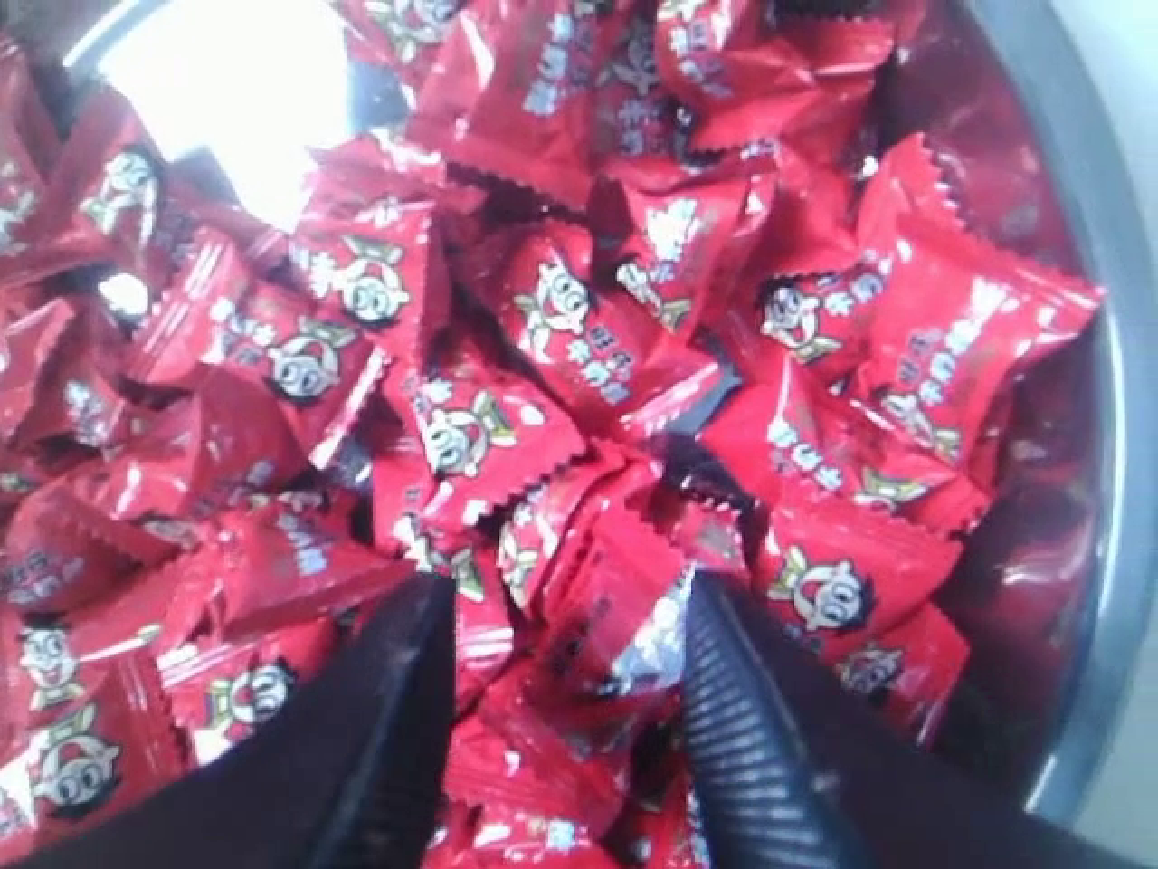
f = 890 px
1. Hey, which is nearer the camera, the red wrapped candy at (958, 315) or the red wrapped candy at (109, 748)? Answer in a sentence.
It looks like the red wrapped candy at (958, 315) is nearer.
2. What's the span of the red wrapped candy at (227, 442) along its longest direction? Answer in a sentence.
It comes to about 3.2 centimeters.
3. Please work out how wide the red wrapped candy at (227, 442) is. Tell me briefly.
Something like 2.0 centimeters.
